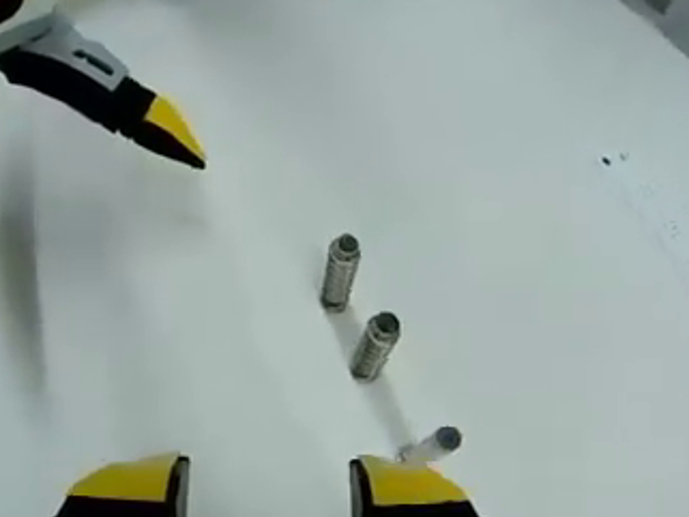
depth from camera for the spot at pixel (370, 507) Around 8.2 cm.
Does the gap between the lens and the spot at pixel (172, 222) exceed 20 cm? Yes.
Which one is deeper in the image, the spot at pixel (93, 271) or the spot at pixel (372, 11)? The spot at pixel (372, 11).
How far back from the lens is the spot at pixel (144, 400)? Around 21.7 cm.
what depth is the spot at pixel (385, 442) at Around 22.4 cm.
how far away is the spot at pixel (505, 110) from the camera in this shot Around 40.6 cm.
